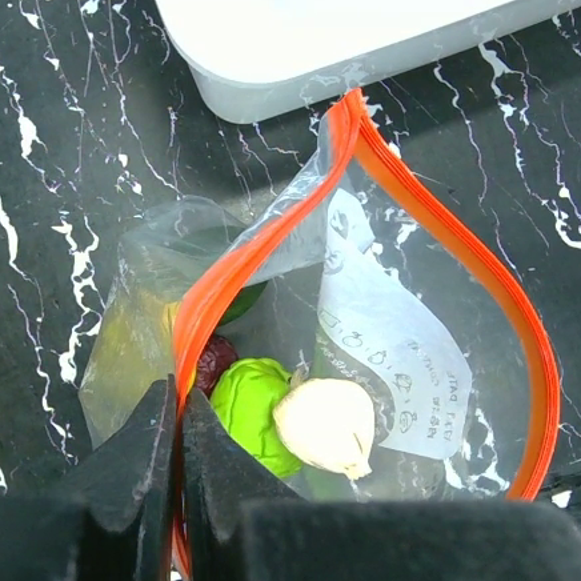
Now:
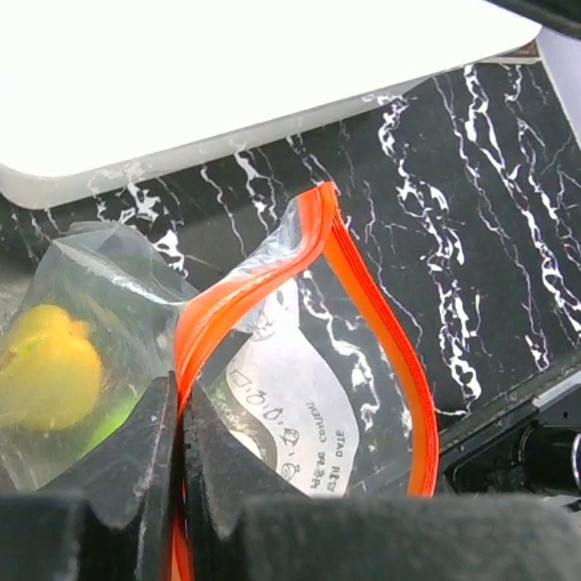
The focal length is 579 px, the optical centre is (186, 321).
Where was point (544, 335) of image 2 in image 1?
out of view
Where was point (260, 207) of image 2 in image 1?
[508, 110]
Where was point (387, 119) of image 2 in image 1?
out of view
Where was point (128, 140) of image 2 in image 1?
[353, 34]
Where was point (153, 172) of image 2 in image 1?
[377, 74]
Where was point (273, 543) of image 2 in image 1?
on the gripper
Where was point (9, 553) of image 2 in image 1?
on the gripper
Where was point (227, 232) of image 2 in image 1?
[462, 142]
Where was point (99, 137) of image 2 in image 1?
[318, 33]
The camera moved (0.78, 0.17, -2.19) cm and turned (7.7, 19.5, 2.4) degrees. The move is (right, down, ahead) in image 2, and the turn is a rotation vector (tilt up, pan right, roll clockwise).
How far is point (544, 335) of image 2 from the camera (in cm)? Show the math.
In image 1: out of view, so can't triangulate
Estimated depth ≈ 56.5 cm
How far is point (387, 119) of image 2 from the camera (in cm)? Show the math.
In image 1: out of view, so can't triangulate
Estimated depth ≈ 53.8 cm
